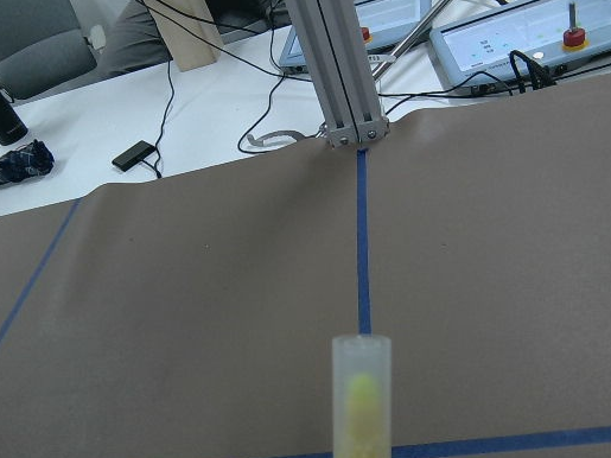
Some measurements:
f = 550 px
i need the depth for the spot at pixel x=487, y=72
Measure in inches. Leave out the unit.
31.5
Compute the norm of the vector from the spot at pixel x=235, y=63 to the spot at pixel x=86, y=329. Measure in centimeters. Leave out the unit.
80.8
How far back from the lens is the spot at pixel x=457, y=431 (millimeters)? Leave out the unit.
356
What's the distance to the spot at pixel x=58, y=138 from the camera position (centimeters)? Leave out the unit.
122.3
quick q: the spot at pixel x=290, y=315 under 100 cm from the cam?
yes
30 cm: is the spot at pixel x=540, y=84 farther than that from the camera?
yes
